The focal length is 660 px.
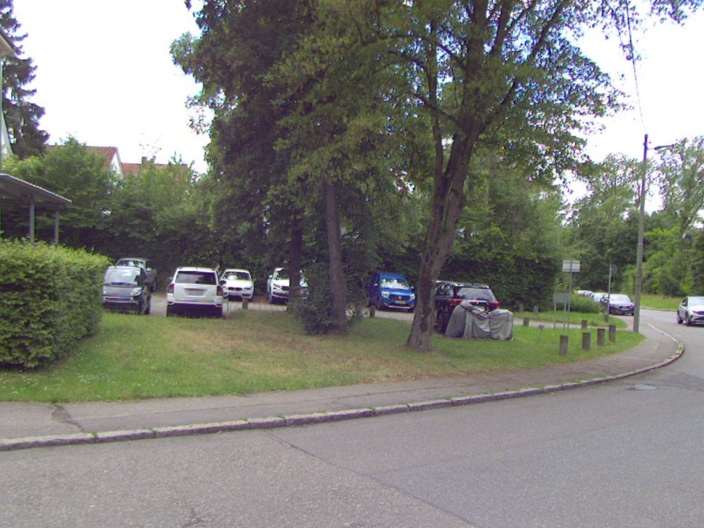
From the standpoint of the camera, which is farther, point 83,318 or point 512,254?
point 512,254

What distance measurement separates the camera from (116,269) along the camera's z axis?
70.2ft

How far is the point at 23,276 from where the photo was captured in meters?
8.81

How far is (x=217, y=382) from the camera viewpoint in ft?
30.8

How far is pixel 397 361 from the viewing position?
12666 millimetres

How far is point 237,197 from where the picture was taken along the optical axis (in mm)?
20964

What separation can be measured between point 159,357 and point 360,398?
3.76m

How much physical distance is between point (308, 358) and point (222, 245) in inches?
978

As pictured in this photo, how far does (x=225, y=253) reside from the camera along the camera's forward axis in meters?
35.1

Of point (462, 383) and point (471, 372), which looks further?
point (471, 372)

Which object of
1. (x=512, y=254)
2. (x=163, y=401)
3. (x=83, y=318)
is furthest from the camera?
(x=512, y=254)

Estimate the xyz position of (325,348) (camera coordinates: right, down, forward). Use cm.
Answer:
(-55, 167, 1367)

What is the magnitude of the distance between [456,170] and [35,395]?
10.2 m

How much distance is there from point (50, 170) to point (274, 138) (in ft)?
78.6

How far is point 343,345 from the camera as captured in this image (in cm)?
1431

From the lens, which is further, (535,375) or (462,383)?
(535,375)

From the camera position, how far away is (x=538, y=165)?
50.8 feet

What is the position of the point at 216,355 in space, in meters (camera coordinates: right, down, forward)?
(-2.46, 1.60, 11.79)

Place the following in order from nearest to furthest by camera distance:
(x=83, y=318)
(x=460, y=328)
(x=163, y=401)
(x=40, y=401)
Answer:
1. (x=40, y=401)
2. (x=163, y=401)
3. (x=83, y=318)
4. (x=460, y=328)

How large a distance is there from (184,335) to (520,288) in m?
25.9

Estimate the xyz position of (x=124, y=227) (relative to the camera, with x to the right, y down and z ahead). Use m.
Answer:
(-12.05, -1.89, 34.17)

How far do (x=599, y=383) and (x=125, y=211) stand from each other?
26745 mm

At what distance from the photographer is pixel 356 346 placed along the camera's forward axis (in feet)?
47.3
